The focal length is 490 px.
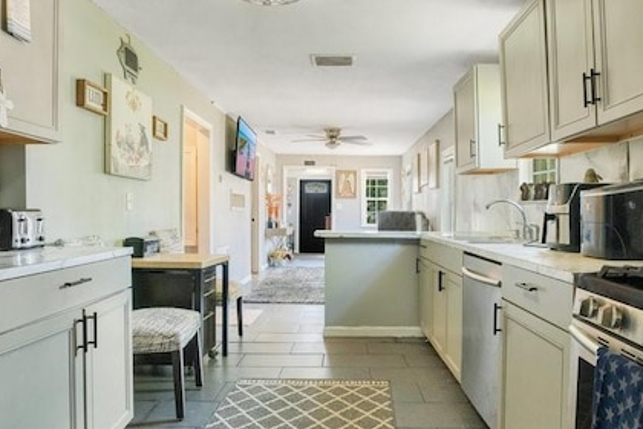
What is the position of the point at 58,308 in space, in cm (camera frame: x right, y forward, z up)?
(-85, 166, -31)

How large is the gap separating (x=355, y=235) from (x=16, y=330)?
106 inches

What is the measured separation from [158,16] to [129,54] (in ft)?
1.35

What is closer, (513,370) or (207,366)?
(513,370)

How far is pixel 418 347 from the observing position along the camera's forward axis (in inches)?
143

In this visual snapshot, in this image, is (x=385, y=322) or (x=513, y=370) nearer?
(x=513, y=370)

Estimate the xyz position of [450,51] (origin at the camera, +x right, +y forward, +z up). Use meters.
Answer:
(0.94, 3.46, 1.18)

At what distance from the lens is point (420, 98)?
16.4ft

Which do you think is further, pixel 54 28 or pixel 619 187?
pixel 54 28

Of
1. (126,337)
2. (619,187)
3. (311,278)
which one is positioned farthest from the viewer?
(311,278)

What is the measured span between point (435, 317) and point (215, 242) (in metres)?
2.80

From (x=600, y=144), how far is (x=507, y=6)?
3.29 feet

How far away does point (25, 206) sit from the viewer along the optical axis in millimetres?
2280

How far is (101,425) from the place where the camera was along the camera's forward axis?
6.46 feet

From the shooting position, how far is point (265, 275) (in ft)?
26.0

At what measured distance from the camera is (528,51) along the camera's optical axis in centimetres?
236

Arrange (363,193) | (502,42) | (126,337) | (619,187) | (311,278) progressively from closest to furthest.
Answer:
(619,187) → (126,337) → (502,42) → (311,278) → (363,193)

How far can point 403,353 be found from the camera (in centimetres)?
349

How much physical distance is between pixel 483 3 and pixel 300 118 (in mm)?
3776

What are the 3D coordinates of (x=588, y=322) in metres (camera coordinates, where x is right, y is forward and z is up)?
(0.71, 1.23, -0.29)

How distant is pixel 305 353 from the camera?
3507 millimetres

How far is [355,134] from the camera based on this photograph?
24.2 feet

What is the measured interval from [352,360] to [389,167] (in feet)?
23.9
